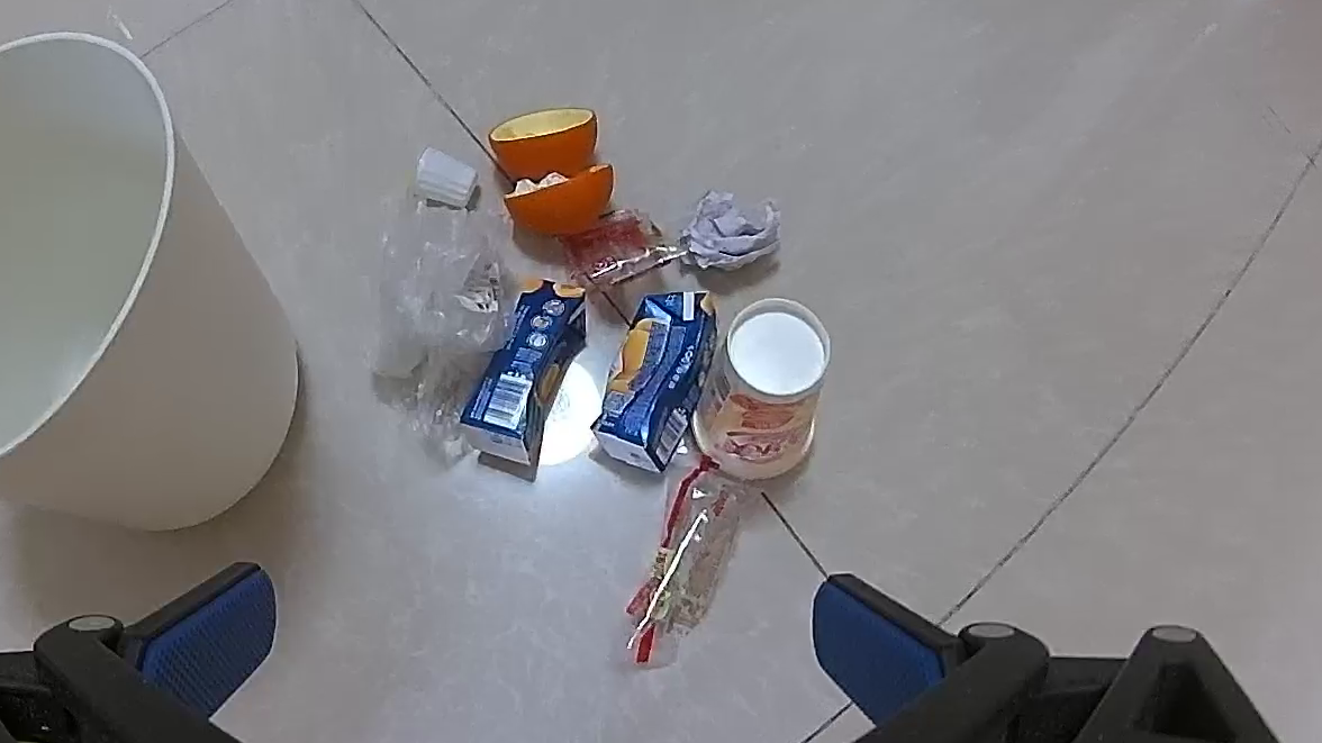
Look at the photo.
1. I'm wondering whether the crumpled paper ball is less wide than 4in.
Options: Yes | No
Yes
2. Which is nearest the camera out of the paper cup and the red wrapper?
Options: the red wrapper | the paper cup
the paper cup
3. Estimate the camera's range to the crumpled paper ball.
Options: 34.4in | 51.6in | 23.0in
23.0in
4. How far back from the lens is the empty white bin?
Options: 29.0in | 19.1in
19.1in
